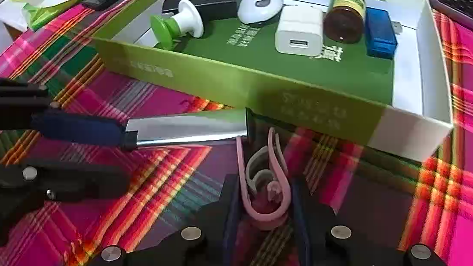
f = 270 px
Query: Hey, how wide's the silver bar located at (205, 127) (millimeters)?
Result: 18 mm.
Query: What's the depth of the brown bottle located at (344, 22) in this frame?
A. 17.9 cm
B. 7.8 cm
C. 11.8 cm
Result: A.
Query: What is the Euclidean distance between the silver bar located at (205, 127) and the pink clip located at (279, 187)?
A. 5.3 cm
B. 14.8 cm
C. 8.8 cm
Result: A.
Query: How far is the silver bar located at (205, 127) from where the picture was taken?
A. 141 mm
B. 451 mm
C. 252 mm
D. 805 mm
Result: A.
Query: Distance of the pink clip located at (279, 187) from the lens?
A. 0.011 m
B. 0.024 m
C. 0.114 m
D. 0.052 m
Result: C.
